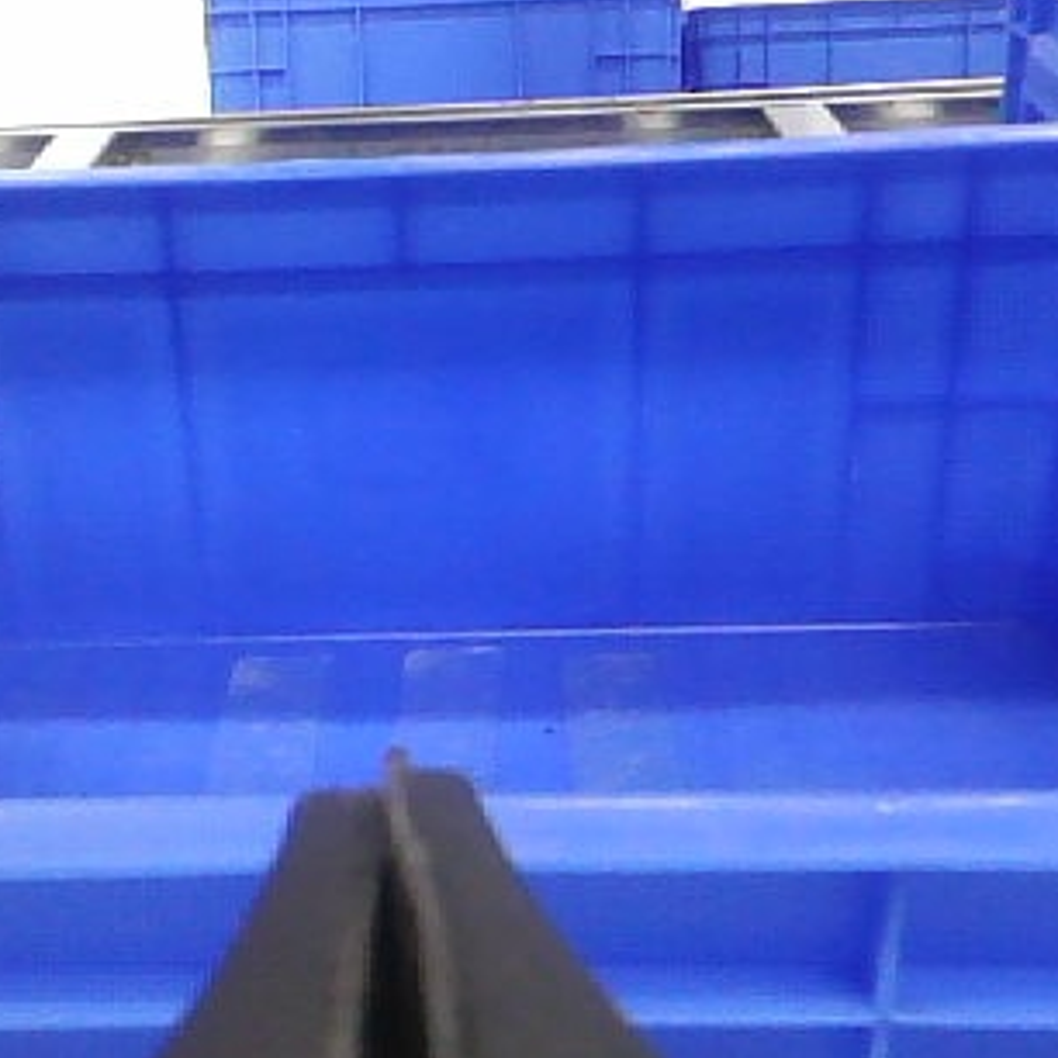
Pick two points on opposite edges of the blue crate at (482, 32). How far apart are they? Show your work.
Actual size: about 40.0 cm
Opposite edges: (210, 46), (680, 24)
Apparent size = sqrt((680 - 210)^2 + (46 - 24)^2) = 471 px
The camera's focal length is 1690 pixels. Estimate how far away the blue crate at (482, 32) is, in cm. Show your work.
Distance = focal length * actual size / apparent size = 1690 * 40.0 / 471 = 143.5 cm
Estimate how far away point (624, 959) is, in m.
0.217
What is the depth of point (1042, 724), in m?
0.484
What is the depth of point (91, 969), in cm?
21.7
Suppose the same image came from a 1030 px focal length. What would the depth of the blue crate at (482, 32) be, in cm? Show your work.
Distance = focal length * actual size / apparent size = 1030 * 40.0 / 471 = 87.5 cm
